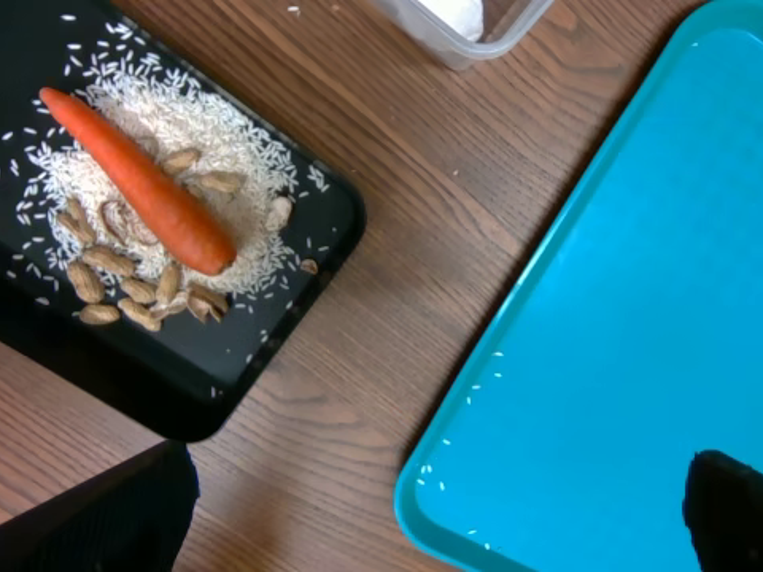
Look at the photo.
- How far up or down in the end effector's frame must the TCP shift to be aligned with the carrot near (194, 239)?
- 2.7 cm down
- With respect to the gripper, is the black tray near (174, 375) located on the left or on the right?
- left
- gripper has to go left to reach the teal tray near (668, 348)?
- nope
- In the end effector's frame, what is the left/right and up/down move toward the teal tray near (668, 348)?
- 15.5 cm right / 12.1 cm down
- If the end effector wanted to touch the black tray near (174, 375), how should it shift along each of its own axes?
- 17.2 cm left / 12.3 cm down / 19.9 cm forward
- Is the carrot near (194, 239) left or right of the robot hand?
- left
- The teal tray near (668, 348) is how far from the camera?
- approx. 35.3 cm
